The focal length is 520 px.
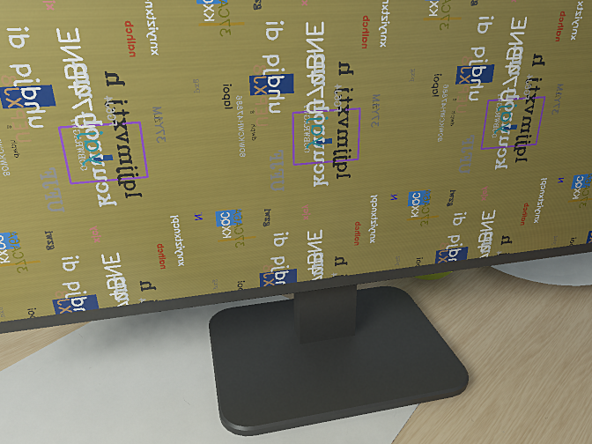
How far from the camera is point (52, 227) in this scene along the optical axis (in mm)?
383

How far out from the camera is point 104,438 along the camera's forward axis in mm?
408

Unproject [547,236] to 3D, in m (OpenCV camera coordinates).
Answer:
(0.242, 0.014, 0.492)

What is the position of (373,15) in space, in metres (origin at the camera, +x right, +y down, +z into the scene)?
(0.056, -0.149, 0.370)

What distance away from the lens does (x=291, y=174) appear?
0.407 metres

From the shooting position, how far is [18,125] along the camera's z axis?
349 millimetres

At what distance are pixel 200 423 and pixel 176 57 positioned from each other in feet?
0.928

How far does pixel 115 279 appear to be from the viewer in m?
0.411

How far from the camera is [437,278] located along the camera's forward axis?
600mm

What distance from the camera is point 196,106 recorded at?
1.212ft

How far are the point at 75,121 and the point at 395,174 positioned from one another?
246 millimetres

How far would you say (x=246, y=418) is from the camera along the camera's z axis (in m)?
0.409

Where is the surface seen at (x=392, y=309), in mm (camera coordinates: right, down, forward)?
(102, 92, 541)

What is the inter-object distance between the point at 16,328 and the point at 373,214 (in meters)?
0.301

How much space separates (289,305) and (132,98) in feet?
0.922

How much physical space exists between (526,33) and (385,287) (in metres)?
0.295

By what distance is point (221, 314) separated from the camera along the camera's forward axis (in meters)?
0.537

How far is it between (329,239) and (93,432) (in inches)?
9.61
